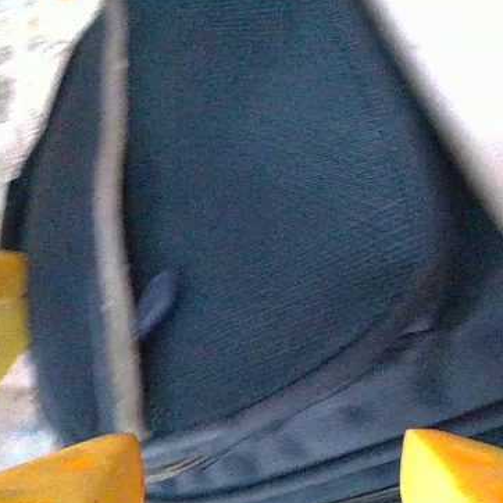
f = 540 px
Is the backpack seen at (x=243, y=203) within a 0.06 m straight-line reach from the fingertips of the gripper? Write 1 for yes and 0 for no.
0
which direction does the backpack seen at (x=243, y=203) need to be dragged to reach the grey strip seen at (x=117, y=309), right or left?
Left
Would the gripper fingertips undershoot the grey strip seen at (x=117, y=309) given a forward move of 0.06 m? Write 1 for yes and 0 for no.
1
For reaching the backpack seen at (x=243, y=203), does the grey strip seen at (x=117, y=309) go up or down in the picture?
Up
